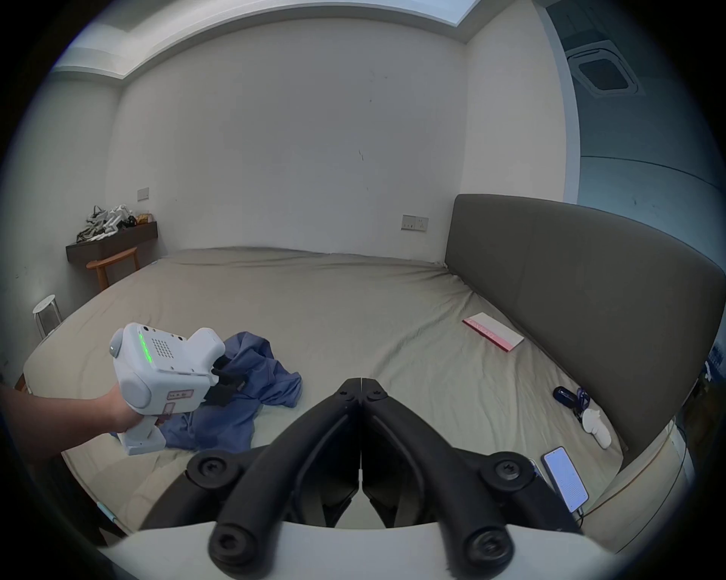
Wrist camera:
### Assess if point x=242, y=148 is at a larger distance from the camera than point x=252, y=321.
yes

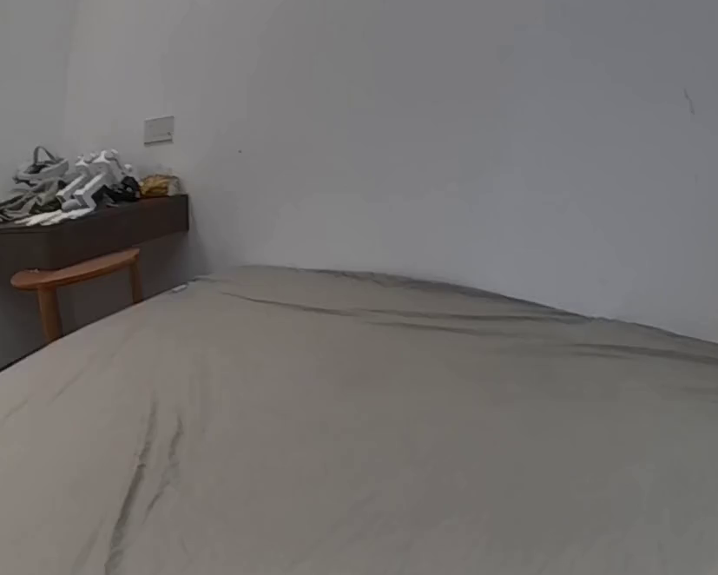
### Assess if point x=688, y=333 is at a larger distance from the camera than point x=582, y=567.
yes

